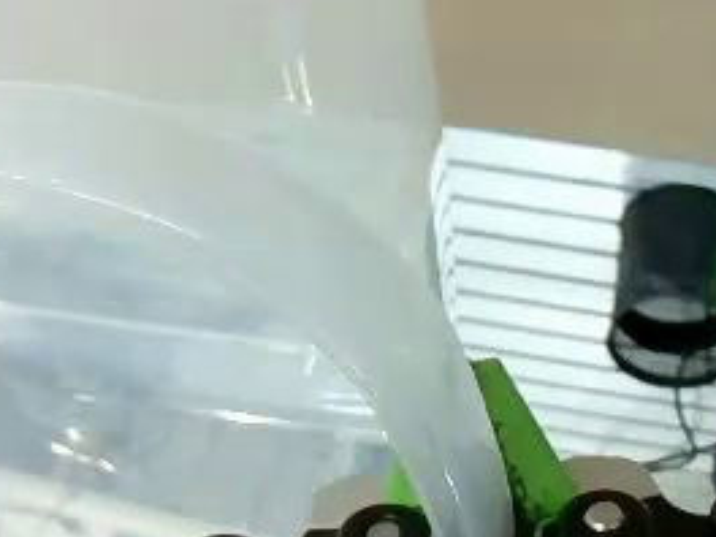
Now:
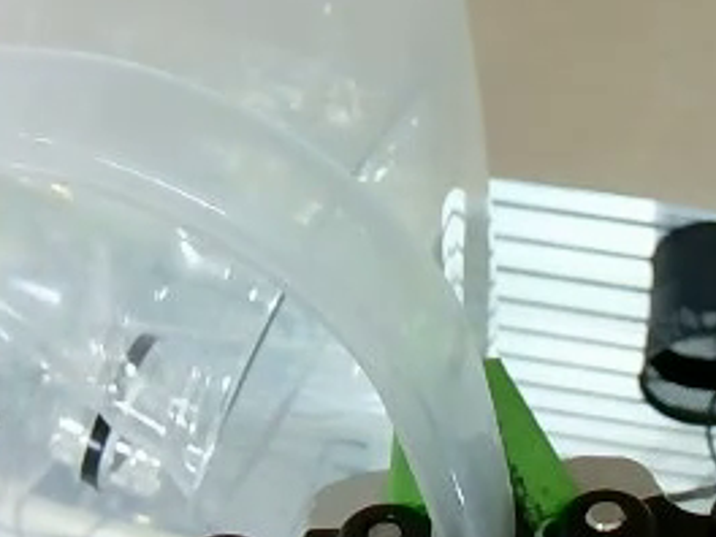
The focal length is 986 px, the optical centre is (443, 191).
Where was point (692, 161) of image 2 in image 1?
[656, 108]
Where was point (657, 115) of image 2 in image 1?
[621, 60]
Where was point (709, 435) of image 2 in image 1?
[678, 403]
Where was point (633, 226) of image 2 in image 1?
[598, 187]
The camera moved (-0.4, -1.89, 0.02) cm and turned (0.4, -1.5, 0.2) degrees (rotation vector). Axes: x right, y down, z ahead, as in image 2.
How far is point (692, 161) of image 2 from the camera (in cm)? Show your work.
Match in image 1: (656, 108)
Lens distortion: small
Without the rotation = (656, 108) rotated by (-0.4, 1.5, -0.2) degrees = (683, 114)
Shift in y = 114 - 161 = -47 px
Pixels from centre = 114 - 191 = -77 px
Depth = (focal length * move down - pixels from centre * move ahead) / shift = (986 * (-1.89) - (-77) * 0.02) / (-47) = (-1863.54 - (-1.54)) / (-47) = -1862 / (-47) = 39.6 cm
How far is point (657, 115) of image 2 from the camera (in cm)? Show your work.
Match in image 1: (621, 60)
Lens distortion: small
Without the rotation = (621, 60) rotated by (-0.4, 1.5, -0.2) degrees = (647, 66)
Shift in y = 66 - 115 = -49 px
Pixels from centre = 66 - 191 = -125 px
Depth = (focal length * move down - pixels from centre * move ahead) / shift = (986 * (-1.89) - (-125) * 0.02) / (-49) = (-1863.54 - (-2.5)) / (-49) = -1861.04 / (-49) = 38.0 cm
